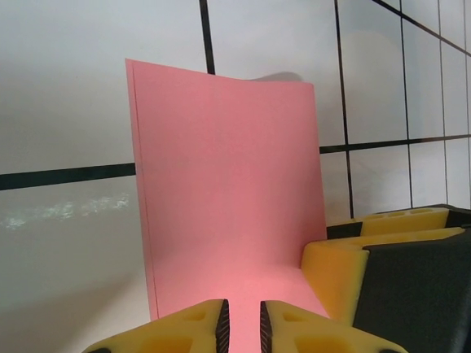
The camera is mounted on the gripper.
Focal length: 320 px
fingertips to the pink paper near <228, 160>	6.2 centimeters.
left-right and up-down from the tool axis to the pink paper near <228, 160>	Left by 0.7 centimeters, up by 2.7 centimeters.
